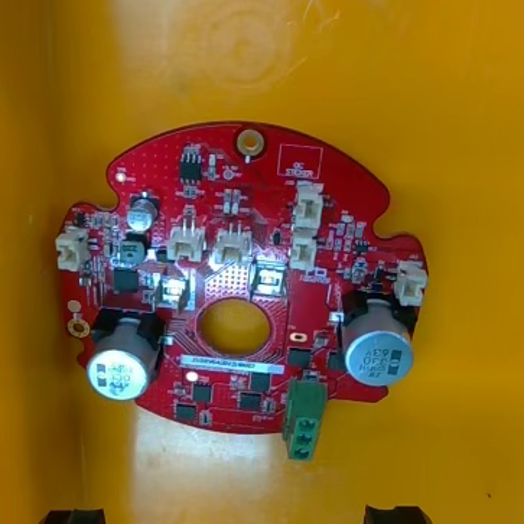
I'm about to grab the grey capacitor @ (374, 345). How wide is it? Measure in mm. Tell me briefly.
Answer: I'd say 15 mm.
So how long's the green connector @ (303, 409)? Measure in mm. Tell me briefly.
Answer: Approximately 21 mm.
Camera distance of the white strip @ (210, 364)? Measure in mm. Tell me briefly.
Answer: It's 155 mm away.
